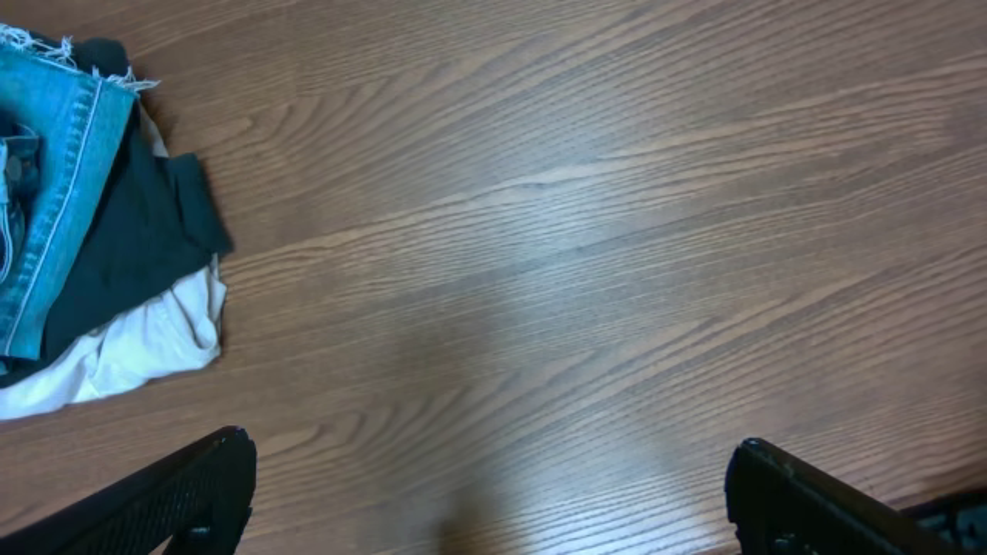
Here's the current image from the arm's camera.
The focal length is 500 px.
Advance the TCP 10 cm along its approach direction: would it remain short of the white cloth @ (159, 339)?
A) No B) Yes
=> B
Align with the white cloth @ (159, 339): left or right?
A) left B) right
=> A
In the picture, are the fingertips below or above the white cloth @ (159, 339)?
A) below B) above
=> A
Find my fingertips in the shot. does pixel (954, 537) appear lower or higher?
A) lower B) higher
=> A
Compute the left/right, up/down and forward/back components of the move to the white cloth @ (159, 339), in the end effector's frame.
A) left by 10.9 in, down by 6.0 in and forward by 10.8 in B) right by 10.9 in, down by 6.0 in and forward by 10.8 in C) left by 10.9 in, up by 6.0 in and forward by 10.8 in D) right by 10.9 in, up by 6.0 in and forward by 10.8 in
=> A
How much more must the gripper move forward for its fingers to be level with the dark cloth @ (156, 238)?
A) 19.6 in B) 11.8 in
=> B
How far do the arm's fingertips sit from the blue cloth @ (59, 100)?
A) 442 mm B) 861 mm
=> A
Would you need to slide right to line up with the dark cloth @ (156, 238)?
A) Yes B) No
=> B
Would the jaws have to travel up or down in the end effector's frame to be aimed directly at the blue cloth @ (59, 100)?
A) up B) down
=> A
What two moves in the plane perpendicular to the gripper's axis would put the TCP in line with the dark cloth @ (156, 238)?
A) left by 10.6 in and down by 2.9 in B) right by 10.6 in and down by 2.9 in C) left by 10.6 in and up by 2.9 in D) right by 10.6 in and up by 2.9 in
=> A
